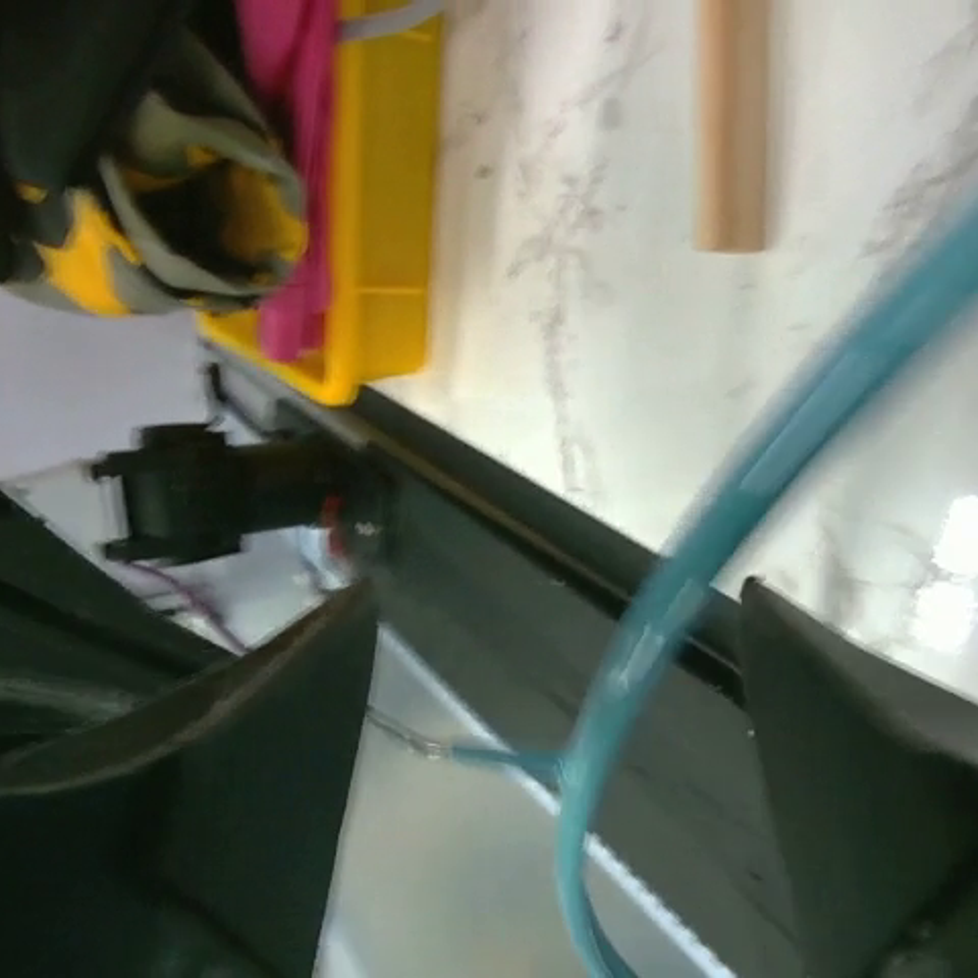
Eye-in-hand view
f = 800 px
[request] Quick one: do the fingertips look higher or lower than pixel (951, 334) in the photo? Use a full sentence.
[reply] The fingertips are lower in the photo.
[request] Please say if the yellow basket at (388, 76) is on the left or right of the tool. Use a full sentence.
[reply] To center on the yellow basket at (388, 76), the arm must translate left.
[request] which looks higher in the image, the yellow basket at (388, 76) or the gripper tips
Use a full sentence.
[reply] The yellow basket at (388, 76) is higher in the image.
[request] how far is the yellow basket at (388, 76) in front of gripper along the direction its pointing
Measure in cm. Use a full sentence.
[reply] Moving straight along its axis, the tool tip reaches the level of the yellow basket at (388, 76) after 32 cm.
